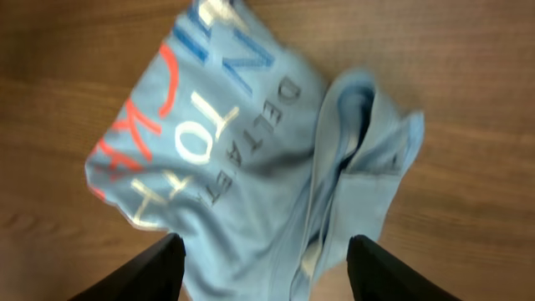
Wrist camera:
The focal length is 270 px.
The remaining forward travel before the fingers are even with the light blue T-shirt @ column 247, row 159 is 102mm.
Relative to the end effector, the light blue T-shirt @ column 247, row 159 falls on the left.
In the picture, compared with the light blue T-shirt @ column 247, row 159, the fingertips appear lower.
